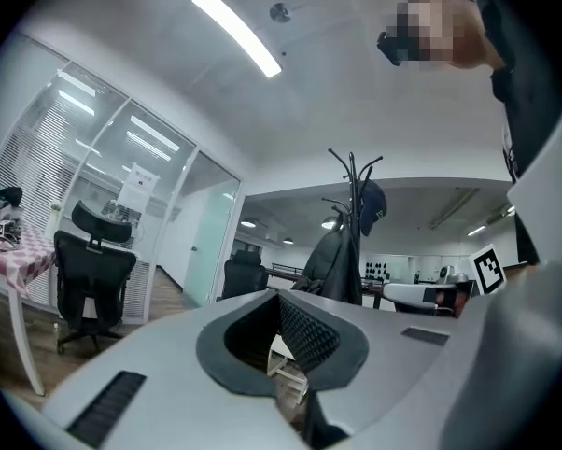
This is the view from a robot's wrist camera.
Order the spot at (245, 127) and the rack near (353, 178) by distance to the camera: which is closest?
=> The rack near (353, 178)
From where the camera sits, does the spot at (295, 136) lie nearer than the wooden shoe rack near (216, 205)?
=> No wooden shoe rack in view
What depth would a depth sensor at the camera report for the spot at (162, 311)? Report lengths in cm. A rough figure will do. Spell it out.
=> One hundred forty centimetres
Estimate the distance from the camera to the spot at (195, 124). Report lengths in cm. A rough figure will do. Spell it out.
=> One hundred forty-four centimetres
